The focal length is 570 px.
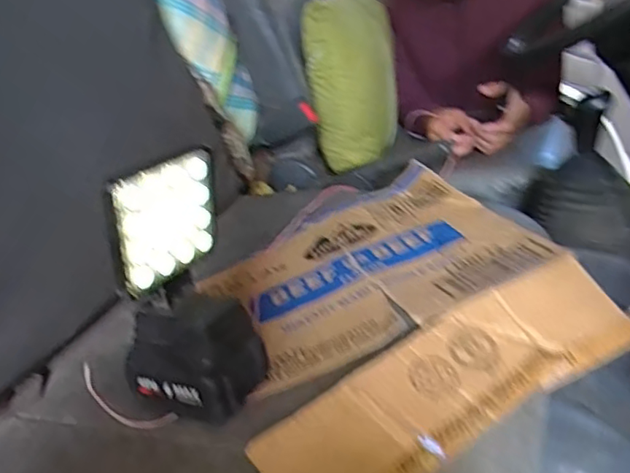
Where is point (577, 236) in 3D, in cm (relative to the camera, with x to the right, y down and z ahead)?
(37.0, 0.0, 77.1)

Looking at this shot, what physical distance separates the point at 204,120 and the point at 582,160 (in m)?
0.567

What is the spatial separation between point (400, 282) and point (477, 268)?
90 millimetres

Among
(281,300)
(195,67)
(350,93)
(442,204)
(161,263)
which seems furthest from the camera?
(350,93)

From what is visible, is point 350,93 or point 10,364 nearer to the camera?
point 10,364

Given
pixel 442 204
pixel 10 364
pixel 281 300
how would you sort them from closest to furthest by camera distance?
pixel 10 364, pixel 281 300, pixel 442 204

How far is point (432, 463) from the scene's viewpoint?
1.414 feet

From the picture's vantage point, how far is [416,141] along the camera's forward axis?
1.185m

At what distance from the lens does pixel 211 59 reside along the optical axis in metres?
0.940

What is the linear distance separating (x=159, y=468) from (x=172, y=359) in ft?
0.281

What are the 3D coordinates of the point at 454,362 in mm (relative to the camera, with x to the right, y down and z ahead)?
(127, 115, 512)

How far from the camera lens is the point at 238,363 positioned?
519 millimetres

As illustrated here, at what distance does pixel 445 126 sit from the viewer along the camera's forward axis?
1048mm

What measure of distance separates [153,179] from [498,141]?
69.5 cm

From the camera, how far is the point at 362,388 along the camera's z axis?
1.622 ft

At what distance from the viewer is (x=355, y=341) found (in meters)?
0.563

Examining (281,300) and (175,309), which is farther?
(281,300)

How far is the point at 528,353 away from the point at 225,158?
0.573 metres

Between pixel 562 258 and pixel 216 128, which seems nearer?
pixel 562 258

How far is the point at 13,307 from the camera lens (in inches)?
23.13

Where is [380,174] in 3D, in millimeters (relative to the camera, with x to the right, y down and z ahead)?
(107, -100, 910)

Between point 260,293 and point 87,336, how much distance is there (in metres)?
0.197

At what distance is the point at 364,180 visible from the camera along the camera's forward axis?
35.63 inches
